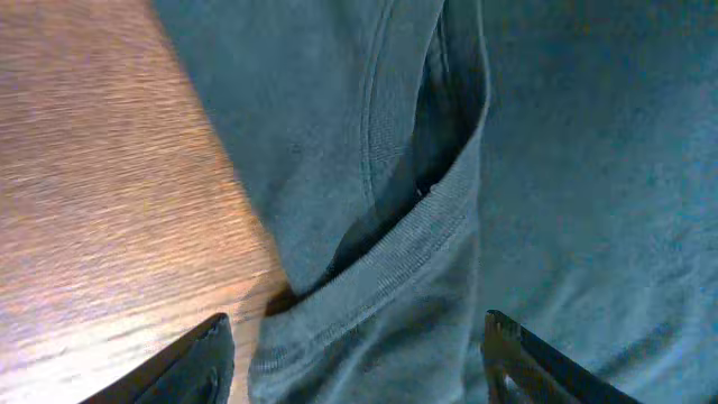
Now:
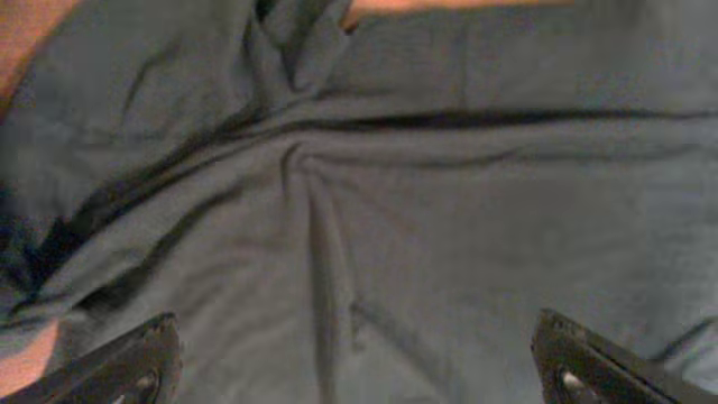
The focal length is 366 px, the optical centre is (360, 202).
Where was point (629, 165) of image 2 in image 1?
out of view
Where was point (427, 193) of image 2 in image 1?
out of view
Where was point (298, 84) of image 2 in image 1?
out of view
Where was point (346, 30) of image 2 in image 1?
out of view
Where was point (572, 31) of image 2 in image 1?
out of view
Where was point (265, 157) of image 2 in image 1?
out of view
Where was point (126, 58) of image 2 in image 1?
out of view
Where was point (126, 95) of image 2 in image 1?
out of view
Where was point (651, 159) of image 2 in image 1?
out of view
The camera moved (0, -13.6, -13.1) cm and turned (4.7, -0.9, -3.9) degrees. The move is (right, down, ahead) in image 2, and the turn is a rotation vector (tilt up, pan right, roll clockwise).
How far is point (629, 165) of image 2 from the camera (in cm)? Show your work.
In image 1: out of view, so can't triangulate
Depth ≈ 34.0 cm
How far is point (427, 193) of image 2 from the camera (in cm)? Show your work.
In image 1: out of view, so can't triangulate
Depth ≈ 30.0 cm
